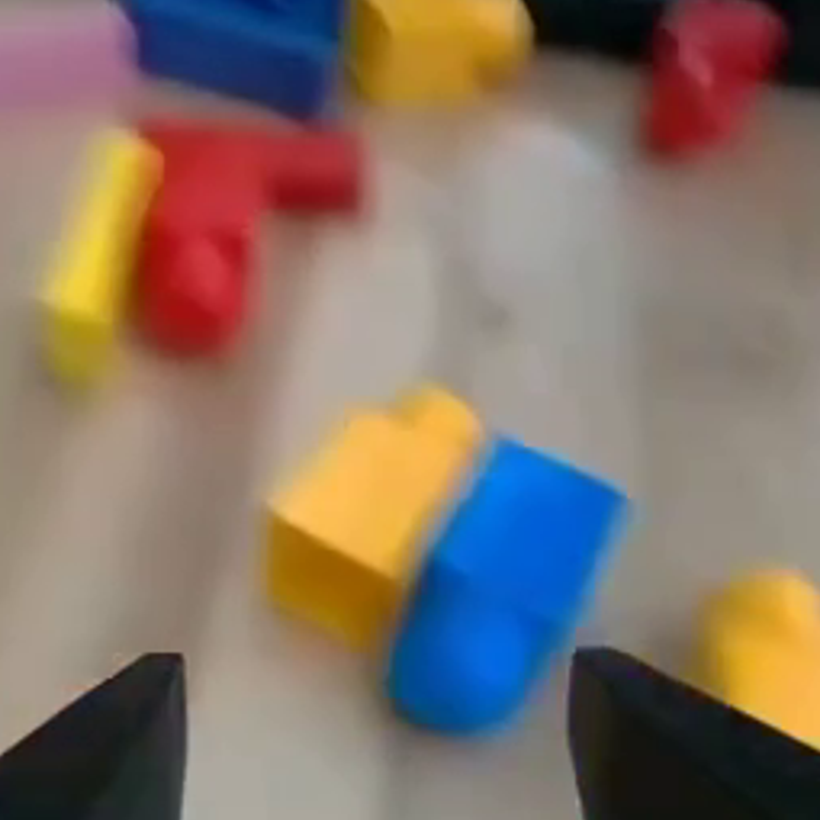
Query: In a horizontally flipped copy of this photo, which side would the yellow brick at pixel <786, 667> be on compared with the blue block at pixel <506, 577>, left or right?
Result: Left
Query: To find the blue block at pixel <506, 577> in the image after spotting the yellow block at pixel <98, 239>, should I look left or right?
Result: Right
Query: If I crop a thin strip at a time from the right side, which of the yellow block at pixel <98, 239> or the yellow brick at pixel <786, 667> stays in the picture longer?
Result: The yellow block
